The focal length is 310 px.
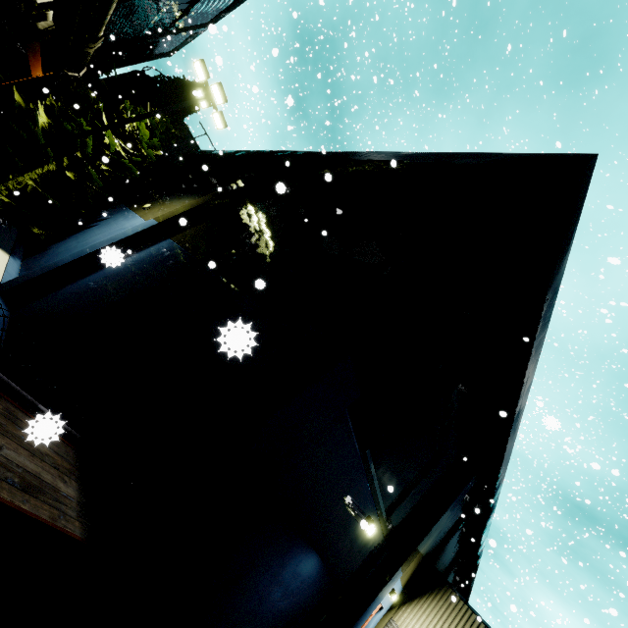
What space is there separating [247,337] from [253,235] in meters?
8.56

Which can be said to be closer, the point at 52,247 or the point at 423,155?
the point at 423,155

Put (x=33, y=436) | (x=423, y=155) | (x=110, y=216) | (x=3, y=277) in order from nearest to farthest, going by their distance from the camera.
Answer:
(x=33, y=436) → (x=423, y=155) → (x=3, y=277) → (x=110, y=216)

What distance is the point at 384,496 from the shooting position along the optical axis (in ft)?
28.2

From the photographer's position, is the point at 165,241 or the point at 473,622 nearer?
the point at 165,241

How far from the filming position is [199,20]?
18266 millimetres

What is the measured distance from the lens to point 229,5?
1702 cm

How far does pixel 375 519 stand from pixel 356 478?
8.85ft

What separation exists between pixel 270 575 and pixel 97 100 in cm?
1909

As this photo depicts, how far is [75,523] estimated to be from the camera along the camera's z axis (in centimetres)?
236

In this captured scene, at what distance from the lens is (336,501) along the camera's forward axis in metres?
6.67

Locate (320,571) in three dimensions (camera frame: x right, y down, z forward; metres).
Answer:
(0.15, 6.21, 7.57)

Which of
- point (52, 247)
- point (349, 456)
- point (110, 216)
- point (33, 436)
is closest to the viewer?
point (33, 436)

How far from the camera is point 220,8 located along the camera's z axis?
17.1m

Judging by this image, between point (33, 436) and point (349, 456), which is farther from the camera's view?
point (349, 456)

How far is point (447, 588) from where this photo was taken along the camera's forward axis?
12.6 metres

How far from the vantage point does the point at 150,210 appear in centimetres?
1516

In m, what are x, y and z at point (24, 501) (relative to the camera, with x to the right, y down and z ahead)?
(-1.88, 1.22, 2.04)

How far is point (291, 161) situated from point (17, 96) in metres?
11.7

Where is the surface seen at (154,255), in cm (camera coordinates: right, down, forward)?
(-515, -189, 1014)

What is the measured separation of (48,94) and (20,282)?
10.4m

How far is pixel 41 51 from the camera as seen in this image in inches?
599

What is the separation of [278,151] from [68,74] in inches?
360
